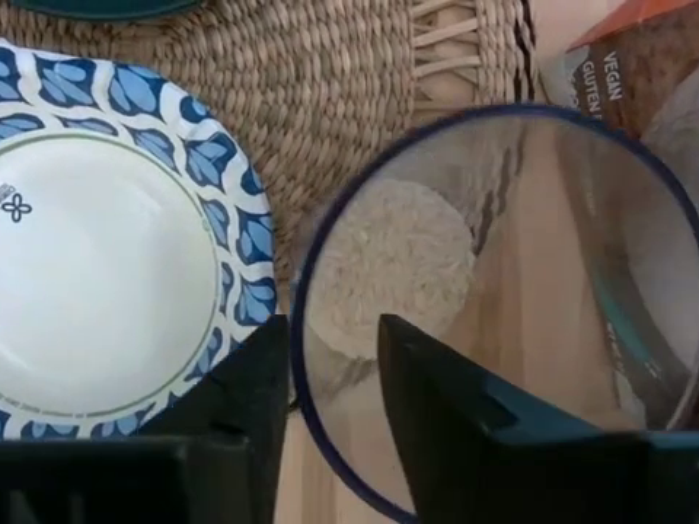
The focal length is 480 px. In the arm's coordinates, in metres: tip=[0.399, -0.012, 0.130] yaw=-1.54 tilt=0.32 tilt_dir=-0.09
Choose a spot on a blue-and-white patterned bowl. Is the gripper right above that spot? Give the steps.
Blue-and-white patterned bowl: pixel (8, 96)
Where the gripper would land: (326, 313)
Offset right in the picture ≈ -0.119 m
Offset up in the picture ≈ 0.079 m
Picture right, in the arm's axes = (cos(yaw), sin(yaw)) = (cos(-1.54), sin(-1.54)) = (0.031, -1.000)
Picture up, in the arm's axes = (-sin(yaw), cos(yaw)) = (1.000, 0.031)
Move = offset right · picture right + offset up · picture up = -0.119 · (0.031, -1.000) + 0.079 · (1.000, 0.031) = (0.075, 0.121) m
New position = tip + move = (0.399, -0.012) + (0.075, 0.121) = (0.474, 0.109) m
Length of the move = √(0.075² + 0.121²) = 0.142 m
Lined up (within 0.02 m)? 0.142 ≥ 0.02, so no
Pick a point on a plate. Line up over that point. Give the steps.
Plate: pixel (54, 220)
Where the gripper would land: (326, 313)
Offset right in the picture ≈ -0.118 m
Offset up in the picture ≈ 0.034 m
Picture right, in the arm's axes = (cos(yaw), sin(yaw)) = (cos(-1.54), sin(-1.54)) = (0.031, -1.000)
Picture up, in the arm's axes = (-sin(yaw), cos(yaw)) = (1.000, 0.031)
Move = offset right · picture right + offset up · picture up = -0.118 · (0.031, -1.000) + 0.034 · (1.000, 0.031) = (0.030, 0.119) m
New position = tip + move = (0.399, -0.012) + (0.030, 0.119) = (0.429, 0.107) m
Length of the move = √(0.030² + 0.119²) = 0.123 m
Lined up already (within 0.02 m)? 0.123 ≥ 0.02, so no
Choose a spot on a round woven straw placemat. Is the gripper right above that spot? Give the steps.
Round woven straw placemat: pixel (319, 73)
Where the gripper would land: (326, 313)
Offset right in the picture ≈ 0.002 m
Offset up in the picture ≈ 0.104 m
Picture right, in the arm's axes = (cos(yaw), sin(yaw)) = (cos(-1.54), sin(-1.54)) = (0.031, -1.000)
Picture up, in the arm's axes = (-sin(yaw), cos(yaw)) = (1.000, 0.031)
Move = offset right · picture right + offset up · picture up = 0.002 · (0.031, -1.000) + 0.104 · (1.000, 0.031) = (0.104, 0.001) m
New position = tip + move = (0.399, -0.012) + (0.104, 0.001) = (0.503, -0.011) m
Length of the move = √(0.104² + 0.001²) = 0.104 m
Lined up (within 0.02 m)? 0.104 ≥ 0.02, so no
